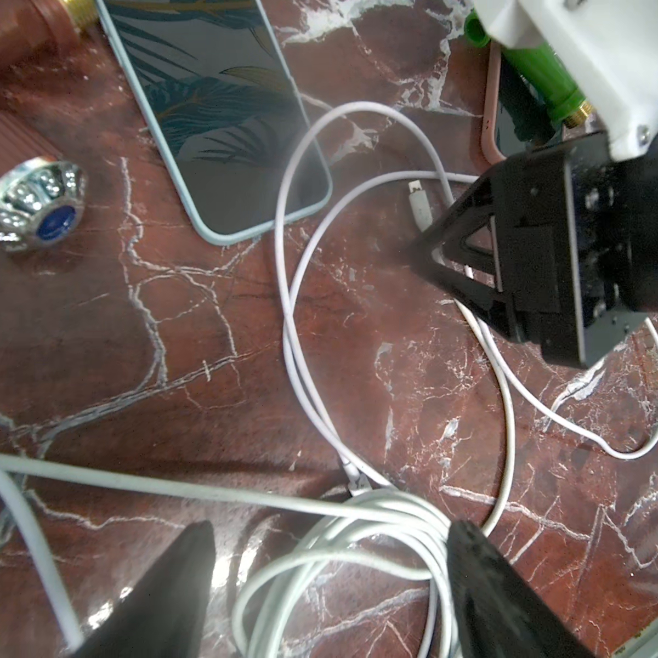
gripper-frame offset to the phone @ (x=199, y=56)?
5.9 centimeters left, 11.6 centimeters up and 14.2 centimeters forward in the gripper frame.
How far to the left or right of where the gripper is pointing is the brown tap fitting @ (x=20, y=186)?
Looks like 9.4 centimeters left.
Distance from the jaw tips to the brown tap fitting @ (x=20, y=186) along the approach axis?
Something like 5.6 centimeters.
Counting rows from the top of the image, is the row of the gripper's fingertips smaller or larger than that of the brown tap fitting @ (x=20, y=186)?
The row number is larger for the gripper's fingertips.
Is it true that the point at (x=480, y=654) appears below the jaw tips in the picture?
Yes.
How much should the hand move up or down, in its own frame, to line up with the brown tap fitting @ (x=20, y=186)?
Roughly 7.3 centimeters up.
